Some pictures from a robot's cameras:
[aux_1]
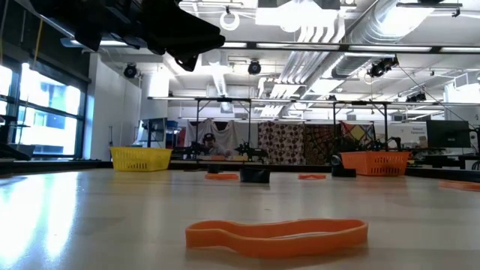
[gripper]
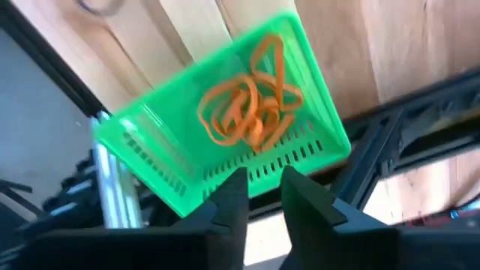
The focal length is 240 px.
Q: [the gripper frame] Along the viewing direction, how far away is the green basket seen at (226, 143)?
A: 21.9 cm
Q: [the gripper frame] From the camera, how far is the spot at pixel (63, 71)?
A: 19.7 cm
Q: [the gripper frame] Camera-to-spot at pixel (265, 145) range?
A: 21.8 cm
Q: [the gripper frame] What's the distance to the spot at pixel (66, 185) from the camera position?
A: 37.3 cm
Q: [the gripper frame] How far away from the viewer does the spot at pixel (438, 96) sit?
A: 19.9 cm
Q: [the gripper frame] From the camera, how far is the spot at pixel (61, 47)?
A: 18.8 cm
